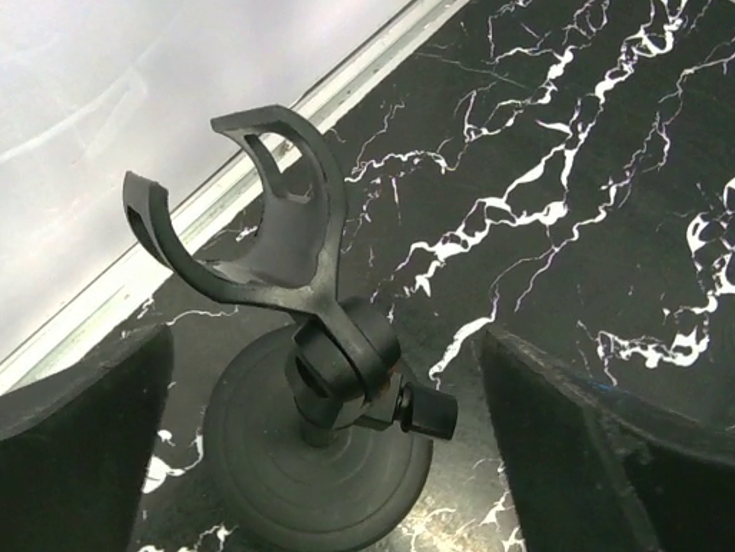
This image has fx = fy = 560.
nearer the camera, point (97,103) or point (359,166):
Point (97,103)
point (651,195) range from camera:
0.36 m
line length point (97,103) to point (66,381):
0.21 m
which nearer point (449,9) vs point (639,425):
Point (639,425)
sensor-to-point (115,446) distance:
0.11 m
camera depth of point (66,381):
0.10 m
